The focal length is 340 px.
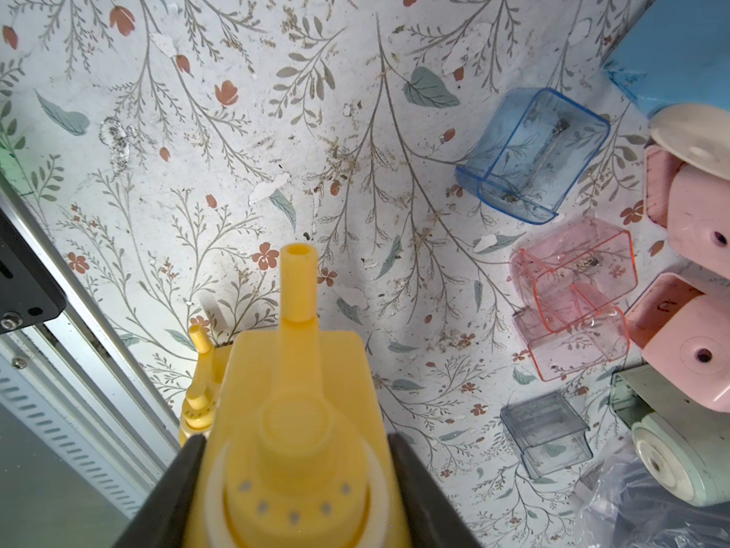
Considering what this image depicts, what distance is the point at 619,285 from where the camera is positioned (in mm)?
299

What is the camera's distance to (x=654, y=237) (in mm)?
279

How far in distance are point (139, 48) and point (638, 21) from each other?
0.822 feet

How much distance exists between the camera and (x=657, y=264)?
0.293 meters

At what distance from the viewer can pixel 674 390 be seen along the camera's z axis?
32.8 cm

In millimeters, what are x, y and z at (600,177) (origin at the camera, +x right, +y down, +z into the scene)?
(145, -58, 244)

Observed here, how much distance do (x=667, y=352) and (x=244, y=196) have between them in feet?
0.981

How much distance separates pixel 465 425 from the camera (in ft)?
1.201

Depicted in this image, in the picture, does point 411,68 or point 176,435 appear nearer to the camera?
point 411,68

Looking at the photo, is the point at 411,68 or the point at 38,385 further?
the point at 38,385

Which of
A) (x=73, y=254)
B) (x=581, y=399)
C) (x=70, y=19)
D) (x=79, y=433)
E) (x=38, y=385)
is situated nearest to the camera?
(x=70, y=19)

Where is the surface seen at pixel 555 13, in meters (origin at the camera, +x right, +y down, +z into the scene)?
(0.094, -0.124, 0.188)

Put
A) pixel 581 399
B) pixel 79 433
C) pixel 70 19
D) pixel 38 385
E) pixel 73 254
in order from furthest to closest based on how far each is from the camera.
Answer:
pixel 581 399 → pixel 79 433 → pixel 38 385 → pixel 73 254 → pixel 70 19

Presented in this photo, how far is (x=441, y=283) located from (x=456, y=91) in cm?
12.3

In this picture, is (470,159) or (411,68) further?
(470,159)

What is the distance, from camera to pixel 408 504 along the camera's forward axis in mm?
77

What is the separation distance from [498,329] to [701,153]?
0.521 feet

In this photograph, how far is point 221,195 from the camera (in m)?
0.198

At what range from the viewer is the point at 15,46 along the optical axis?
0.137m

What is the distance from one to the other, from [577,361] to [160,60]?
38.2 cm

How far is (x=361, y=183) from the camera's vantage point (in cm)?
21.3

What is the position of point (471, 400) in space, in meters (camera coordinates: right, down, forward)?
(0.094, 0.110, 0.346)

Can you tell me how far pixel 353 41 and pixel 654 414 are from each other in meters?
0.346
